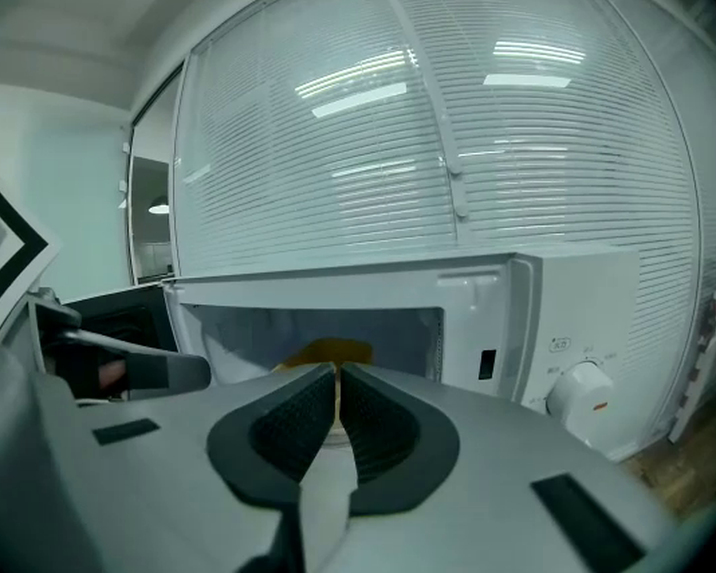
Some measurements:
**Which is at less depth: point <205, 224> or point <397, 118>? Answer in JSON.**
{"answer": "point <397, 118>"}

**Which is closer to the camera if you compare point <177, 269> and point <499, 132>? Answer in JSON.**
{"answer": "point <499, 132>"}

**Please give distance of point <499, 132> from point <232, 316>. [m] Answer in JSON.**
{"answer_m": 0.696}

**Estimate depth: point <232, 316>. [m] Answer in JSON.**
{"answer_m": 0.311}

